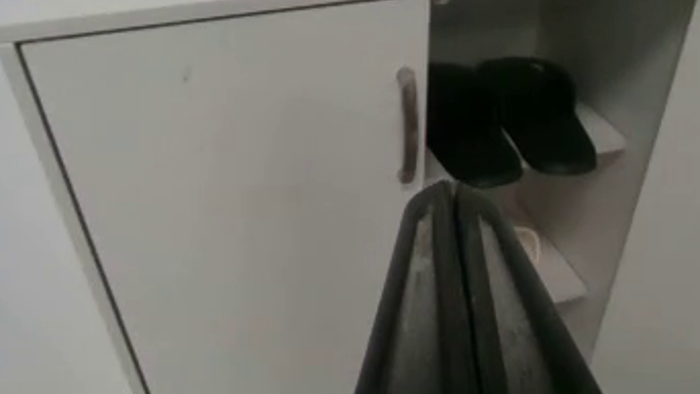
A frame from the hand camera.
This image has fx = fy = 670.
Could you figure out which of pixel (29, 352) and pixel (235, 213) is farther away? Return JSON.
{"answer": "pixel (29, 352)"}
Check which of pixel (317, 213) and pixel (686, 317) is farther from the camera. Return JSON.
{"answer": "pixel (686, 317)"}
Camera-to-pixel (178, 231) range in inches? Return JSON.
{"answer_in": 14.3}
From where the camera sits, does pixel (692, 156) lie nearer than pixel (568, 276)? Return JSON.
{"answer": true}
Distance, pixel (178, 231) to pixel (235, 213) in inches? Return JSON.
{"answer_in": 1.2}
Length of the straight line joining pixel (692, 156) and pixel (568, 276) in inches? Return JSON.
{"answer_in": 7.9}
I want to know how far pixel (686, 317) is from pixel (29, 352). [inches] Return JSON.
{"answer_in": 23.6}
